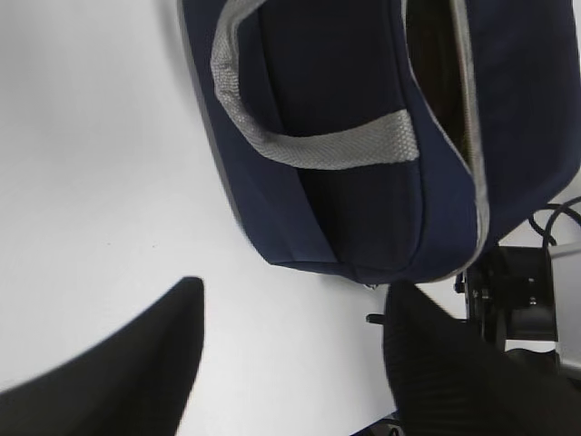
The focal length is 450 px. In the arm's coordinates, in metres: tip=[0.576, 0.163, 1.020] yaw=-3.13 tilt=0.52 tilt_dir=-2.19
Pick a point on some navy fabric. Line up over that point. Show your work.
Navy fabric: pixel (523, 38)
Where the gripper would land: (193, 256)
Offset right in the picture ≈ 0.130 m
Offset up in the picture ≈ 0.115 m
Picture right, in the arm's axes = (cos(yaw), sin(yaw)) = (cos(-3.13), sin(-3.13)) = (-1.000, -0.012)
Picture up, in the arm's axes = (-sin(yaw), cos(yaw)) = (0.012, -1.000)
Move = offset right · picture right + offset up · picture up = 0.130 · (-1.000, -0.012) + 0.115 · (0.012, -1.000) = (-0.129, -0.117) m
Target = tip + move = (0.576, 0.163) + (-0.129, -0.117) = (0.447, 0.046) m
Distance to move = √((-0.129)² + (-0.117)²) = 0.174 m
Already lined up (within 0.02 m)? 0.174 ≥ 0.02, so no
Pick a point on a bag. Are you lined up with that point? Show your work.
Bag: pixel (392, 133)
Where the gripper would land: (193, 256)
Offset right in the picture ≈ 0.045 m
Offset up in the picture ≈ 0.059 m
Picture right, in the arm's axes = (cos(yaw), sin(yaw)) = (cos(-3.13), sin(-3.13)) = (-1.000, -0.012)
Picture up, in the arm's axes = (-sin(yaw), cos(yaw)) = (0.012, -1.000)
Move = offset right · picture right + offset up · picture up = 0.045 · (-1.000, -0.012) + 0.059 · (0.012, -1.000) = (-0.044, -0.060) m
Target = tip + move = (0.576, 0.163) + (-0.044, -0.060) = (0.532, 0.103) m
Distance to move = √((-0.044)² + (-0.060)²) = 0.074 m
Lined up (within 0.02 m)? 0.074 ≥ 0.02, so no
